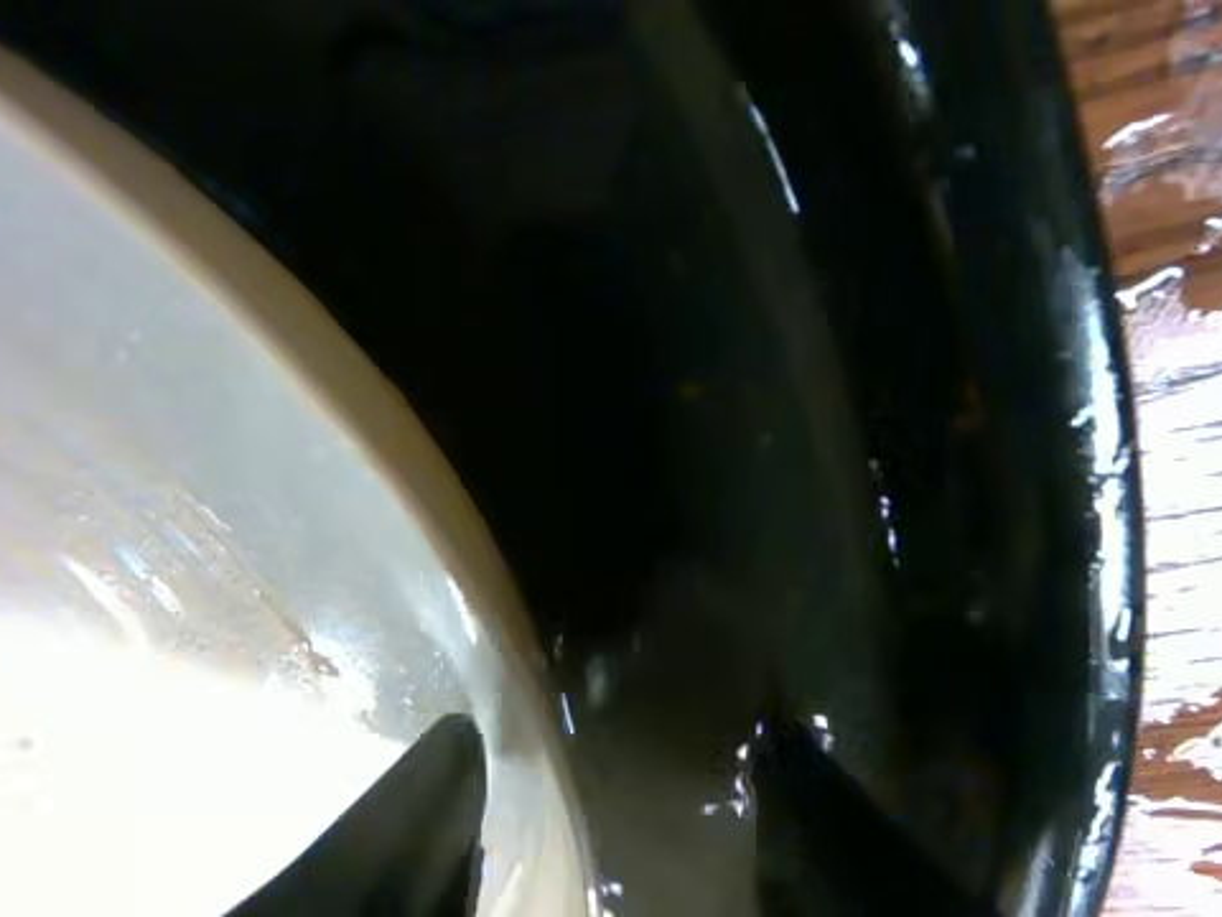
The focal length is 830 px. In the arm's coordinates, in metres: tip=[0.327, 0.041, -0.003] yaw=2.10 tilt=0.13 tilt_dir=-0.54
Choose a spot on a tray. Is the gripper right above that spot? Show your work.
Tray: at (927, 383)
Going straight down, the gripper lands at: (615, 751)
Offset right in the picture: about 0.027 m
Offset up in the picture: about 0.048 m
Picture right, in the arm's axes = (cos(yaw), sin(yaw)) = (cos(2.10), sin(2.10)) = (-0.505, 0.863)
Picture up, in the arm's axes = (-sin(yaw), cos(yaw)) = (-0.863, -0.505)
Move = offset right * picture right + offset up * picture up = 0.027 * (-0.505, 0.863) + 0.048 * (-0.863, -0.505) = (-0.055, -0.001) m
Target = tip + move = (0.327, 0.041) + (-0.055, -0.001) = (0.272, 0.040) m
Distance to move = sqrt((-0.055)^2 + (-0.001)^2) = 0.055 m
Lined up (within 0.02 m)? 0.055 >= 0.02, so no
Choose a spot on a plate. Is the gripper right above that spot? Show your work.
Plate: at (64, 510)
Going straight down, the gripper lands at: (615, 751)
Offset right in the picture: about -0.061 m
Offset up in the picture: about 0.028 m
Picture right, in the arm's axes = (cos(yaw), sin(yaw)) = (cos(2.10), sin(2.10)) = (-0.505, 0.863)
Picture up, in the arm's axes = (-sin(yaw), cos(yaw)) = (-0.863, -0.505)
Move = offset right * picture right + offset up * picture up = -0.061 * (-0.505, 0.863) + 0.028 * (-0.863, -0.505) = (0.007, -0.067) m
Target = tip + move = (0.327, 0.041) + (0.007, -0.067) = (0.334, -0.026) m
Distance to move = sqrt(0.007^2 + (-0.067)^2) = 0.067 m
Lined up (within 0.02 m)? 0.067 >= 0.02, so no
